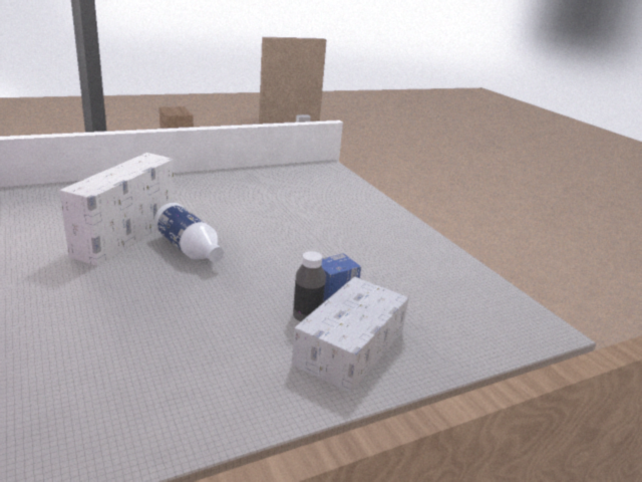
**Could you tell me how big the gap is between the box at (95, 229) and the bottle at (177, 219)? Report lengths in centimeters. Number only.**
2

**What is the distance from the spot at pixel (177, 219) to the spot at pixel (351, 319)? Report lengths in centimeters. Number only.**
43

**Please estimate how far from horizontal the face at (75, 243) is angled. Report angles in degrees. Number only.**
90

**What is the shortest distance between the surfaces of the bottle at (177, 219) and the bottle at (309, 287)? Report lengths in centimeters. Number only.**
18

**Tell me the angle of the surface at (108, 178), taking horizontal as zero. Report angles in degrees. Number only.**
0

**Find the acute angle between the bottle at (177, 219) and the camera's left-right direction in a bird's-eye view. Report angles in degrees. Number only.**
49

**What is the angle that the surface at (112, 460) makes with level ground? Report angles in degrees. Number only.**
0

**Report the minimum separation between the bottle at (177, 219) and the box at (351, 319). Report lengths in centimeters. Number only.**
25

